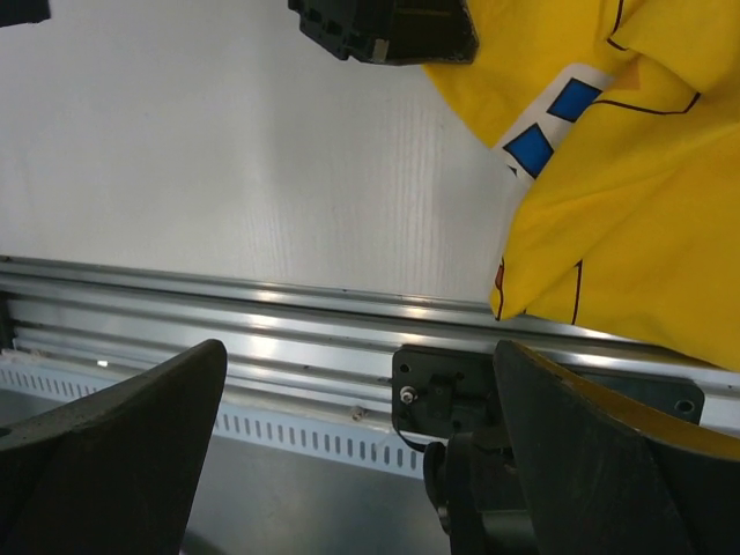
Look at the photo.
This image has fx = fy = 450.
Q1. How far off is the metal rail at (231, 301) from whoever took this picture?
A1. Along the camera's viewing axis, the metal rail at (231, 301) is 373 mm out.

Q2. Out of point (583, 423) and point (285, 254), which is closer in?
A2. Between point (583, 423) and point (285, 254), the one that comes first in depth is point (583, 423).

Q3. How far back is point (648, 105) relative to point (587, 431), as seen by the camera?
A3. From the camera, point (648, 105) is more distant than point (587, 431) by 138 mm.

Q4. please estimate depth for point (524, 508)
A4. Point (524, 508) has a depth from the camera of 188 mm.

Q5. Which of point (664, 391) and point (599, 472) is at the greater distance from the camera?
A5. Comparing how far point (664, 391) and point (599, 472) are from the camera, the farther is point (664, 391).

Q6. Measure how far point (285, 254) and the metal rail at (231, 301) are from each other.
A6. The real-world distance between point (285, 254) and the metal rail at (231, 301) is approximately 68 mm.

Q7. Point (664, 391) from point (599, 472), distance?
A7. Between point (664, 391) and point (599, 472), the distance is 251 mm.

